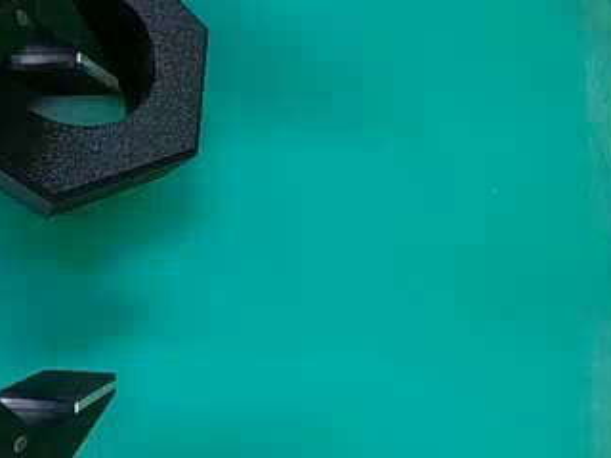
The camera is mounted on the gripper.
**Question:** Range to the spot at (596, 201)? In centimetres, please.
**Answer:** Its depth is about 51.7cm.

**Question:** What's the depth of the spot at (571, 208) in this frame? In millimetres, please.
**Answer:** It's about 503mm away.

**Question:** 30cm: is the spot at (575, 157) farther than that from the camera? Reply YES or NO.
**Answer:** YES

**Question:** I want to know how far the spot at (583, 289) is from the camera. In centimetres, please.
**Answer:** It's about 49.7cm away.

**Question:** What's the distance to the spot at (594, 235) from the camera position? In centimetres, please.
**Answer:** Roughly 51.0cm from the viewpoint.

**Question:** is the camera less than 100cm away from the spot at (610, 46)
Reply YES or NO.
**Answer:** YES

